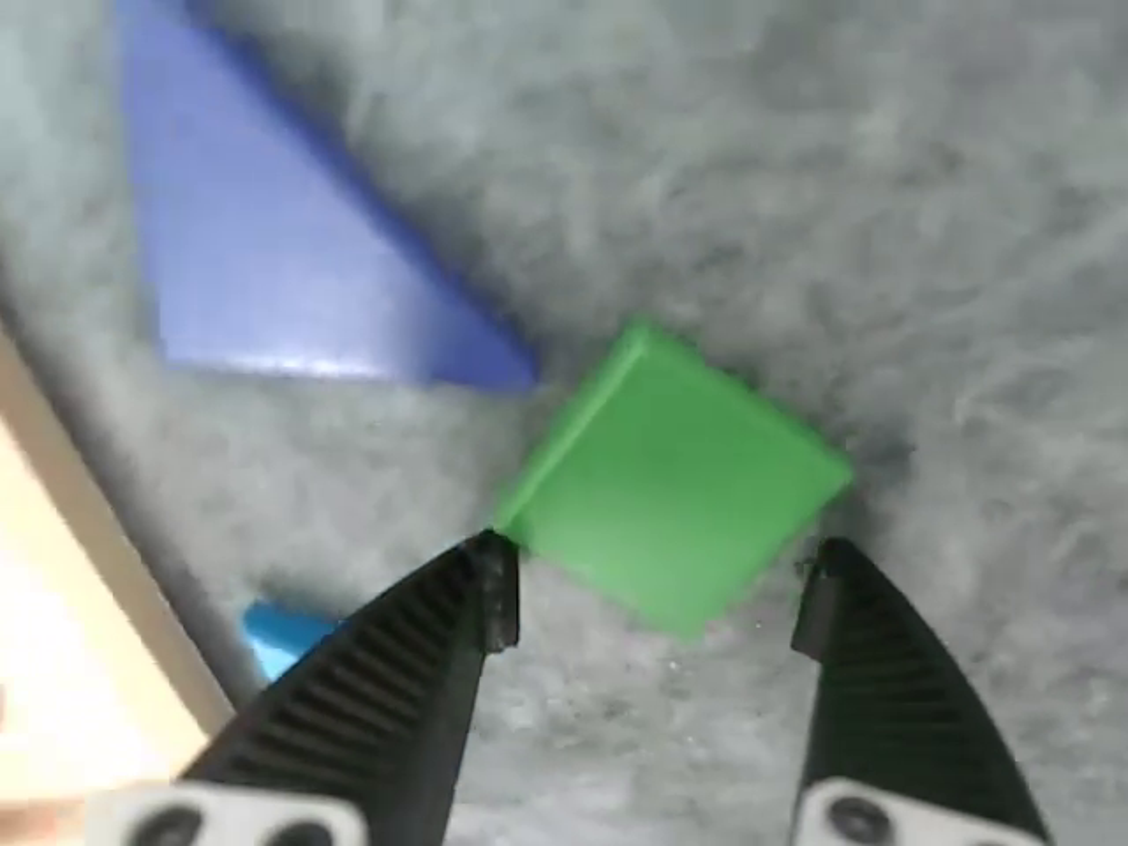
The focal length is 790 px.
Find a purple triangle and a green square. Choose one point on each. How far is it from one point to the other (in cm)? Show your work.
Purple triangle: pixel (281, 263), depth ≈ 9.4 cm
Green square: pixel (681, 476), depth ≈ 10.6 cm
Difference in the image plane ≈ 5.5 cm
Depth difference = 10.6 - 9.4 = 1.2 cm
Total distance = sqrt(difference in the image plane^2 + depth difference^2) = sqrt(5.5^2 + 1.2^2) = 5.6 cm
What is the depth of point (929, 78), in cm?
9.1
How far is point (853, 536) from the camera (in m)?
0.118
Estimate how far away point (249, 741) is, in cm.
8.1
